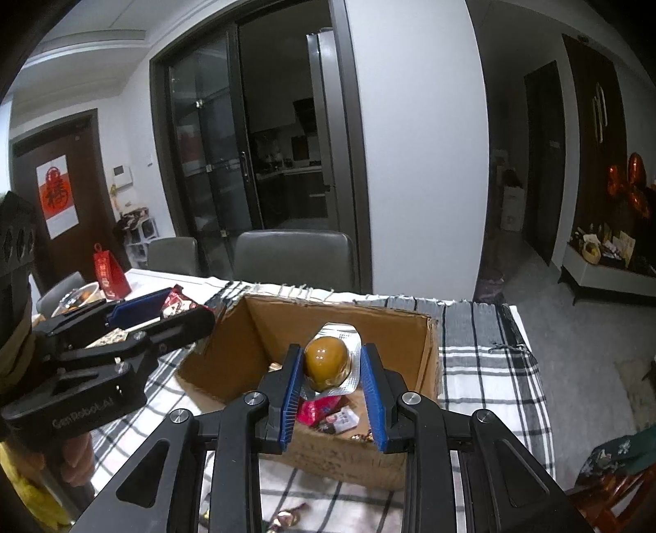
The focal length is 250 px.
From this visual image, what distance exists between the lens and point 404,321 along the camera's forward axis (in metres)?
0.25

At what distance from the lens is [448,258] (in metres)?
1.22

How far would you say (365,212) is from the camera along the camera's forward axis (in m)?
1.24

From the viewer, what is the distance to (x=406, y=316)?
0.816 ft

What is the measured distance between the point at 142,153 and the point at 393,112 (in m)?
1.95

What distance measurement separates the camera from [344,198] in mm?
1397

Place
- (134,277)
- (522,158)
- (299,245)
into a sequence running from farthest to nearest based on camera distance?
(522,158)
(134,277)
(299,245)

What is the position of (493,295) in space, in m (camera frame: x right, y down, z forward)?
(1.024, 0.083, 1.376)

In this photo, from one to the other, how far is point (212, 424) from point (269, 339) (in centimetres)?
27.9

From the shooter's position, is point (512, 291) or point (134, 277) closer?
point (134, 277)

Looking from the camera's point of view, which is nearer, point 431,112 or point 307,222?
point 431,112

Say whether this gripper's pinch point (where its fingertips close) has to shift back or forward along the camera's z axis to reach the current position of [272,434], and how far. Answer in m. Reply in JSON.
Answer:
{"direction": "back", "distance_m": 0.063}

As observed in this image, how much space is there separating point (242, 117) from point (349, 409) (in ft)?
5.19

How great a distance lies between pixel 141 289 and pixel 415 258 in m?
1.27

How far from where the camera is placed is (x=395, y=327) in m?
0.26

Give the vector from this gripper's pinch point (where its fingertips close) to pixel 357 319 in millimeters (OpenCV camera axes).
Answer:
(26, 3, 140)

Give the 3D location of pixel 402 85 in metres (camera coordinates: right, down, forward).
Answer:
(0.315, -0.880, 0.841)

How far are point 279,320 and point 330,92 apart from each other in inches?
52.77

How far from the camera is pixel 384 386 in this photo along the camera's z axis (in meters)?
0.09

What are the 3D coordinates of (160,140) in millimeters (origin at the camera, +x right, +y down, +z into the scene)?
(-1308, -1083, 1362)

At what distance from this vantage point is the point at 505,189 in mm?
2405

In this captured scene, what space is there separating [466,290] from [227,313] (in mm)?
1321

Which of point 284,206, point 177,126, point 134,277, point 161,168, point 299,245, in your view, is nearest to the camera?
point 299,245

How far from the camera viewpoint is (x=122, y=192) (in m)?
1.59

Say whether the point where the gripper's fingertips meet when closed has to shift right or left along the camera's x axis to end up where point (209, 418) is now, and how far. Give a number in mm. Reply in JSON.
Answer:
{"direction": "left", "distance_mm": 42}

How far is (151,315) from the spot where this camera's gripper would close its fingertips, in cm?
13.1

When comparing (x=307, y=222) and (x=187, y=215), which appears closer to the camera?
(x=187, y=215)
